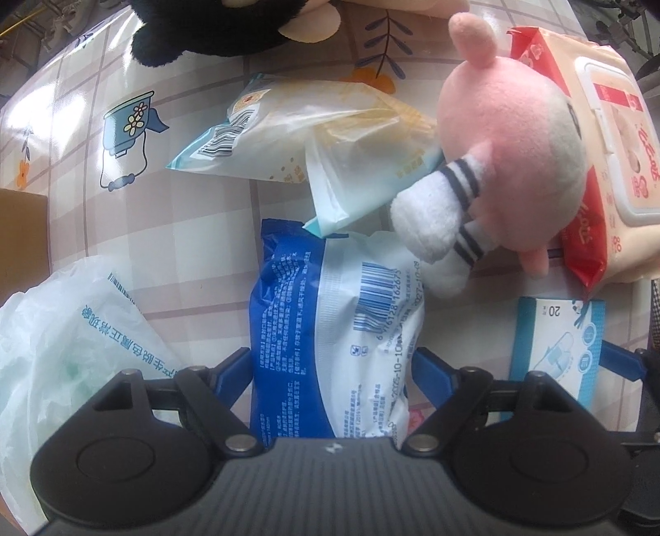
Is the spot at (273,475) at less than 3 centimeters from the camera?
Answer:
no
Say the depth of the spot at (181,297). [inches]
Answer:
approximately 7.1 inches
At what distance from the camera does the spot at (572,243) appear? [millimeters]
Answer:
approximately 155 millimeters
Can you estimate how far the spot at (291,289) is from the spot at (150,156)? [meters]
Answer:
approximately 0.147 meters
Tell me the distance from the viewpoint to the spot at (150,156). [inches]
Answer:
approximately 6.8 inches
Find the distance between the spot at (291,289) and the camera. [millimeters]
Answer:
approximately 130 millimeters
